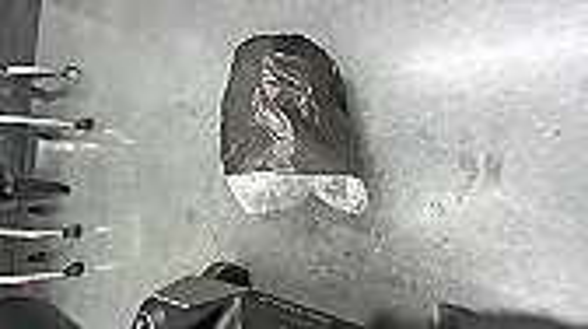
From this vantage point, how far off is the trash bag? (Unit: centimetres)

55 cm

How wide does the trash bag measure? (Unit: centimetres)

25 cm

